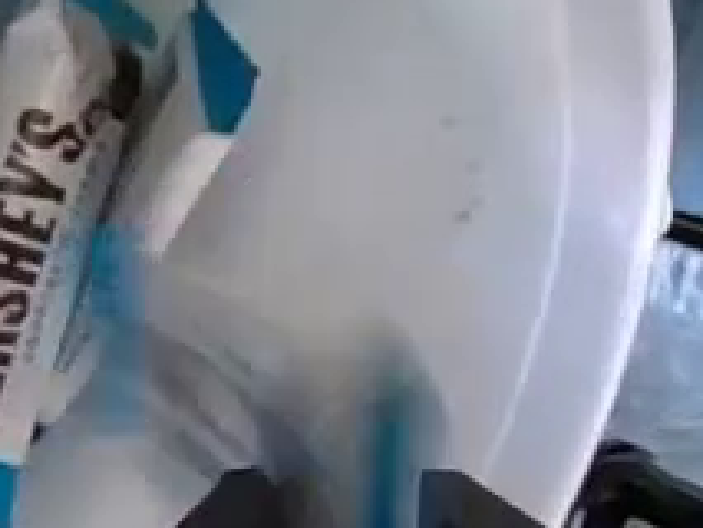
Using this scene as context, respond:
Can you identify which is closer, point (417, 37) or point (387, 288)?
point (417, 37)

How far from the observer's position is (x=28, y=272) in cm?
15.7

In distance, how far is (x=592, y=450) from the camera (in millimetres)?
166

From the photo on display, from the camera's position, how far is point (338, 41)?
0.517 feet

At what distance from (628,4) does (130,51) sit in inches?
2.95

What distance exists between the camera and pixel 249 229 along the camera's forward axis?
18.1 cm

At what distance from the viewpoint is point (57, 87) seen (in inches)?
6.04

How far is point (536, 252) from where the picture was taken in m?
0.161

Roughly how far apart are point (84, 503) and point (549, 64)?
0.107 m

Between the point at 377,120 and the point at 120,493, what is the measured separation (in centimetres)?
7.9

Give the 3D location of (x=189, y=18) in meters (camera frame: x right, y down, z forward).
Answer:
(-0.025, -0.037, 0.162)

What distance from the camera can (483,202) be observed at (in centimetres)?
16.0

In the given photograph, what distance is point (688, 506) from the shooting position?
0.471 metres

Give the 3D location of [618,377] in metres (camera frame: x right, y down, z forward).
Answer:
(0.040, 0.018, 0.166)

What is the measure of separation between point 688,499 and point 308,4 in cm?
38.2

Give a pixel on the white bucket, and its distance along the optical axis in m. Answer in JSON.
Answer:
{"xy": [519, 130], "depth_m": 0.151}
